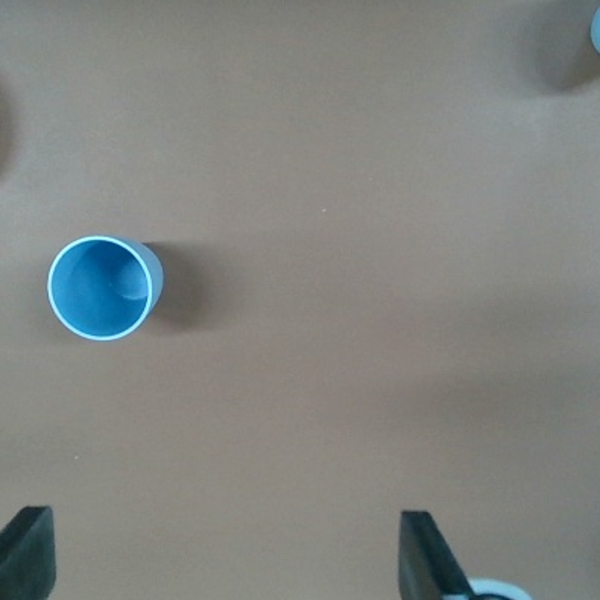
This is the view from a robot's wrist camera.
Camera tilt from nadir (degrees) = 9
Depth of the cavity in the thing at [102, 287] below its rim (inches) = 4
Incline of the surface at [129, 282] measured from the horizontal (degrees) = 8
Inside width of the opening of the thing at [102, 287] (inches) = 3
